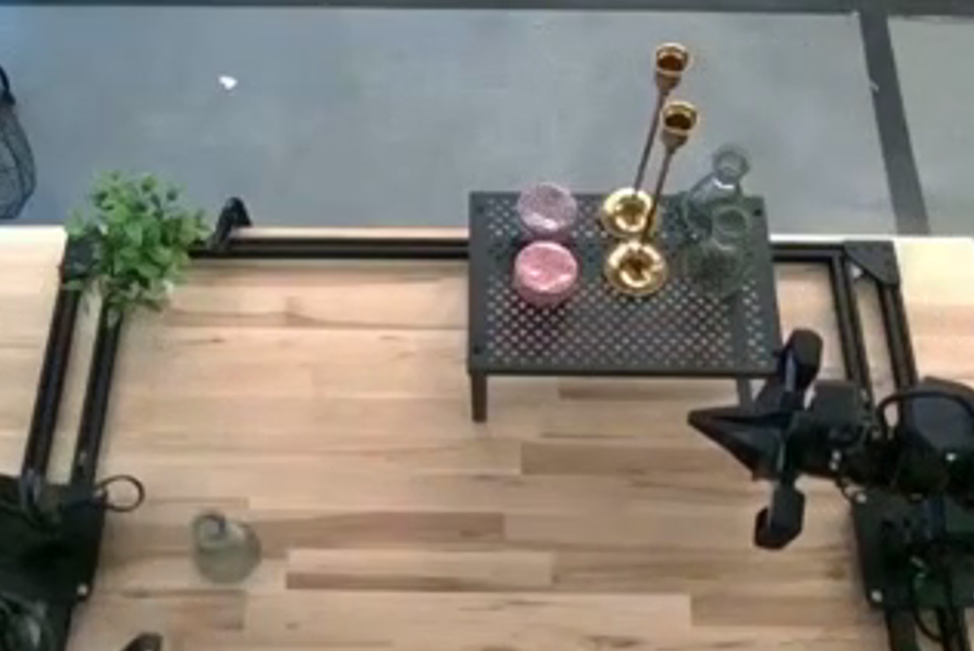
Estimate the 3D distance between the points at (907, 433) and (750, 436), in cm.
12.2
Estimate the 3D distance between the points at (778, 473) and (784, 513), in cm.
5.1
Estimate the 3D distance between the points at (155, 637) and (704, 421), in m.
0.515
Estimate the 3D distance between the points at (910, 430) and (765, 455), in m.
0.112
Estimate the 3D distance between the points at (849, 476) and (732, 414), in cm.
10.8
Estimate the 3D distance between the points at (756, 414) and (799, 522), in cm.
10.1
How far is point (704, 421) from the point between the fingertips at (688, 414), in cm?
1.6
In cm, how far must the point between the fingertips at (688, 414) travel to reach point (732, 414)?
3.6
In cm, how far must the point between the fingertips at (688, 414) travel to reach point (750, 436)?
5.5
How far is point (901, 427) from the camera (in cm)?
77.6
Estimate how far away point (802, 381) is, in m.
0.860
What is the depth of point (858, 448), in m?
0.762
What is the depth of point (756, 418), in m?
0.839
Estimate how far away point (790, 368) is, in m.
0.866
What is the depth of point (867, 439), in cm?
81.2
